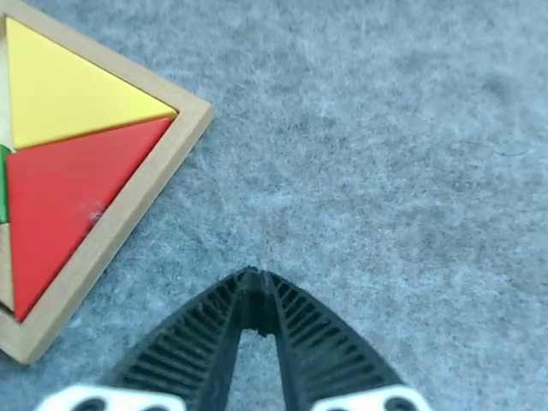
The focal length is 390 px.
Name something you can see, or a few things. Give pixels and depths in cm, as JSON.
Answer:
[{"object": "tray", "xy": [129, 214], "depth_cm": 15.0}]

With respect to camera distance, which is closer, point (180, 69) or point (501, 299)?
point (501, 299)

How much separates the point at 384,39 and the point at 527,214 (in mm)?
99

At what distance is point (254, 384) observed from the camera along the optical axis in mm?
140

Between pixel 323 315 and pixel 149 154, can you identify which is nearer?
pixel 323 315

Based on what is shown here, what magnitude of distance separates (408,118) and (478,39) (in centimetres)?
5.4

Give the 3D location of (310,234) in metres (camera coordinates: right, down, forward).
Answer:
(0.011, 0.011, 0.155)

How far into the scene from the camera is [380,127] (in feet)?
0.55

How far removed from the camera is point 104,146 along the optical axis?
158 millimetres

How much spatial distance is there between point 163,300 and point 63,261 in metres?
0.04

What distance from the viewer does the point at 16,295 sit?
141 mm

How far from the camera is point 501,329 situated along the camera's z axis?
0.14 m

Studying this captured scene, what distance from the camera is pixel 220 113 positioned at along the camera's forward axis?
172 millimetres

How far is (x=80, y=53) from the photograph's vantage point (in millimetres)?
172

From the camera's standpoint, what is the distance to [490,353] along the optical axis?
0.14 m

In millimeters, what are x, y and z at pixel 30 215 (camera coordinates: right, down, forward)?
(-98, 4, 149)

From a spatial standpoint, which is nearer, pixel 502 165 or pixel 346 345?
pixel 346 345

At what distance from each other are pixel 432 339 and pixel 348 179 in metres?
0.07
